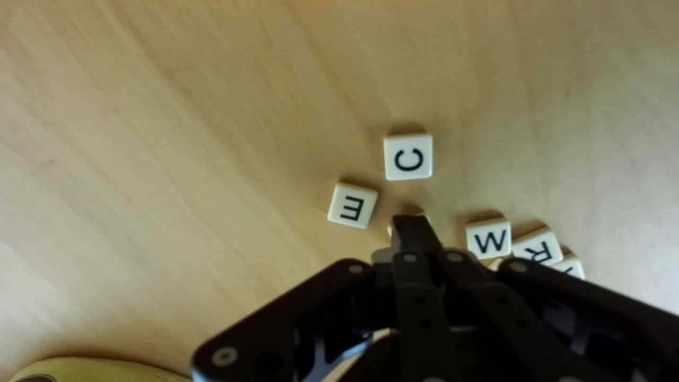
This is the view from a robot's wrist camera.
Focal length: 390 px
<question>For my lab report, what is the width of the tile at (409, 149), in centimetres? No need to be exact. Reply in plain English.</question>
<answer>The width of the tile at (409, 149) is 2 centimetres.</answer>
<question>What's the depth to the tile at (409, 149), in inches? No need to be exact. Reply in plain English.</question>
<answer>The tile at (409, 149) lies at roughly 6 inches from the camera.</answer>
